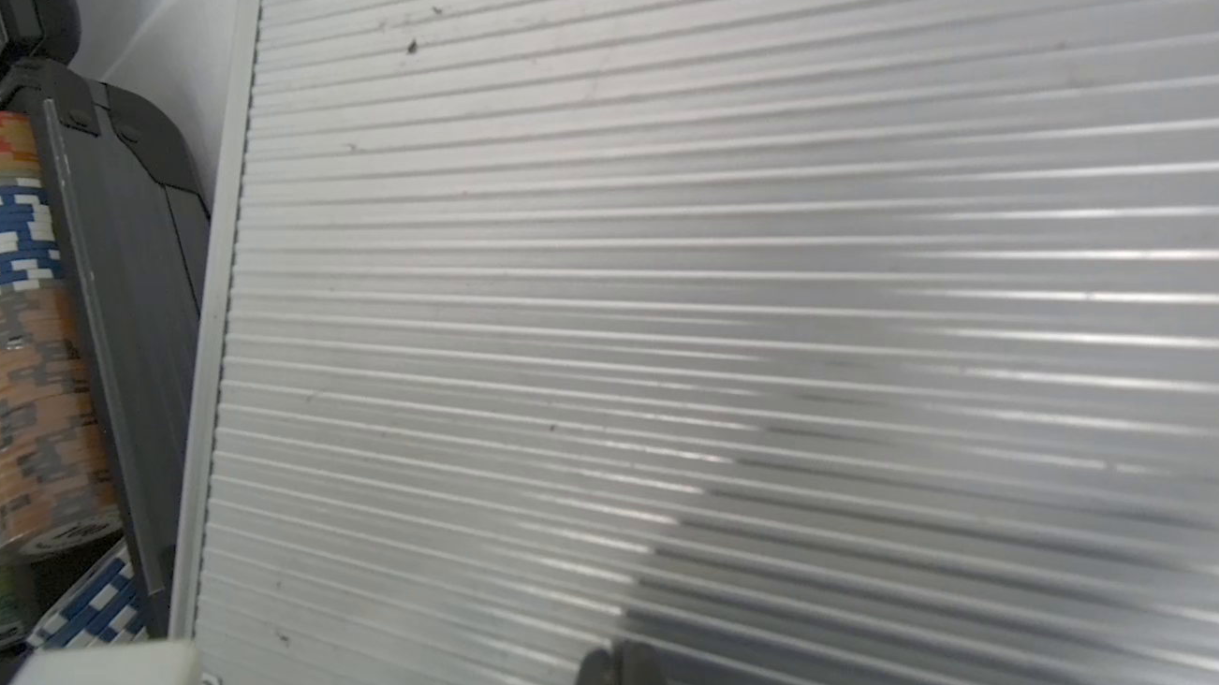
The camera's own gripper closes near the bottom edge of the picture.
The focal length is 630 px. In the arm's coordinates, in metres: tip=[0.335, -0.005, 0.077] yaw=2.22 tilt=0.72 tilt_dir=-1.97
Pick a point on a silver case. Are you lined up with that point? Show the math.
Silver case: pixel (815, 202)
Where the gripper would land if it went straight down: (641, 673)
Gap right in the image ≈ 0.029 m
Gap up in the image ≈ 0.067 m
Image right, in the arm's axes = (cos(yaw), sin(yaw)) = (cos(2.22), sin(2.22)) = (-0.605, 0.797)
Image up, in the arm's axes = (-sin(yaw), cos(yaw)) = (-0.797, -0.605)
Move = gap right × image right + gap up × image up = 0.029 × (-0.605, 0.797) + 0.067 × (-0.797, -0.605) = (-0.071, -0.017) m
Goal = tip + move = (0.335, -0.005) + (-0.071, -0.017) = (0.264, -0.022) m
Length of the move = √((-0.071)² + (-0.017)²) = 0.073 m
Lined up (within 0.02 m)? 0.073 ≥ 0.02, so no
